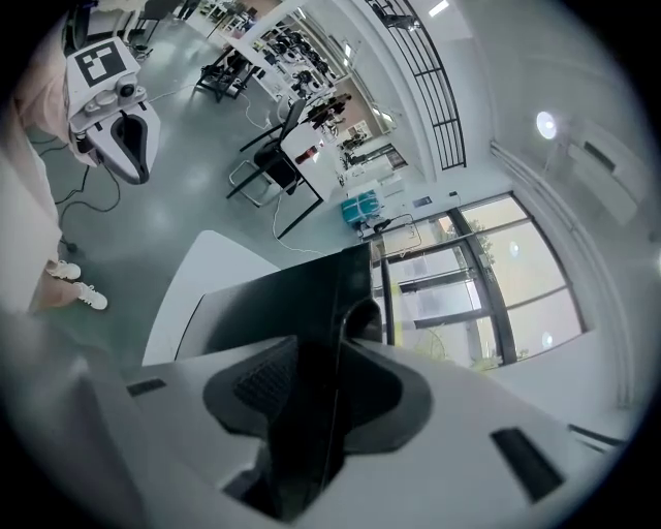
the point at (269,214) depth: 5.6 feet
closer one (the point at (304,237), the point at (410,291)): the point at (304,237)
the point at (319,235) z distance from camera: 8.5 feet
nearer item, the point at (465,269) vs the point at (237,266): the point at (237,266)
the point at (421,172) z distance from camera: 11.7 feet
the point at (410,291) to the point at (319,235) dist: 7.5 feet
